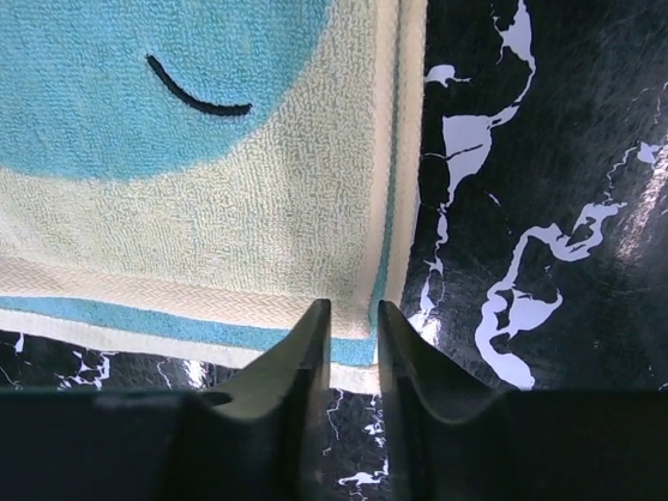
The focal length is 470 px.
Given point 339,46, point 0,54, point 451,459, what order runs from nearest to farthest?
point 451,459
point 339,46
point 0,54

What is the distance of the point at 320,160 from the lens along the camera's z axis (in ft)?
0.425

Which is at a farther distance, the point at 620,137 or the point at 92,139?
the point at 92,139

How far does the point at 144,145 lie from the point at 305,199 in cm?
5.1

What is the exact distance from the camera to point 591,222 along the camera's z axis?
0.129 meters

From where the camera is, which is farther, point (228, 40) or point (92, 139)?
point (92, 139)

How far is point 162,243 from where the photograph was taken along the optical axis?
0.163 meters

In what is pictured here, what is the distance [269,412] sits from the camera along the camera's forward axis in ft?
0.225

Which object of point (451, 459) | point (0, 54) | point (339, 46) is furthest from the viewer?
point (0, 54)

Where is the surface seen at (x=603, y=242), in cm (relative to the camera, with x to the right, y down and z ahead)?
(7.8, -0.2, 13.1)

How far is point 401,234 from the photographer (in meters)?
0.140

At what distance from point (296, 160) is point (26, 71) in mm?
82

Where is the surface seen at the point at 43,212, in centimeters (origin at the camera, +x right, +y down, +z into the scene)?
(-10.2, -1.3, 17.0)

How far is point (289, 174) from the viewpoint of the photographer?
5.29 inches

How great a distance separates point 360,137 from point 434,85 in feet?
0.076

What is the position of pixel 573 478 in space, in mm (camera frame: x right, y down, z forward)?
(17, 16, 32)

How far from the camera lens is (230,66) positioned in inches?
4.77

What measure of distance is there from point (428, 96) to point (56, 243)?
0.144 metres

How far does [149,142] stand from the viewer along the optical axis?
5.52 inches

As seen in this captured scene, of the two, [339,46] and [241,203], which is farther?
[241,203]

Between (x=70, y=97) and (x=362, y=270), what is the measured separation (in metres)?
0.100

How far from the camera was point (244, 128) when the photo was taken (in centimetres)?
13.0

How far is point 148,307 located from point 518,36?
155 mm
